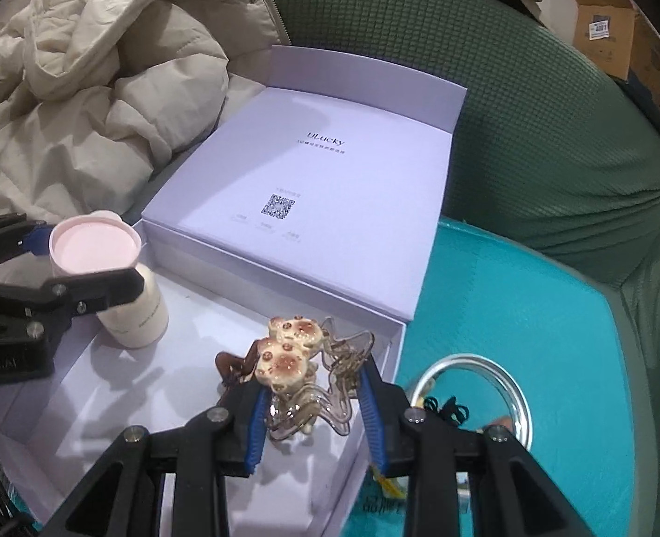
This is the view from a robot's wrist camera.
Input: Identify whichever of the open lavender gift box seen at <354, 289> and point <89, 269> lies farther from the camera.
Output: the open lavender gift box seen at <354, 289>
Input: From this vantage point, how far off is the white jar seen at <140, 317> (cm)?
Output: 15.7 centimeters
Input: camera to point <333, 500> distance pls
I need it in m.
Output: 0.116 meters
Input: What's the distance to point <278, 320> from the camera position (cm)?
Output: 10.9 centimeters
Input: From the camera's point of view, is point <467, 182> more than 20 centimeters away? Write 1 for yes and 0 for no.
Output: 1
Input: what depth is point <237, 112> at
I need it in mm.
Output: 262 millimeters
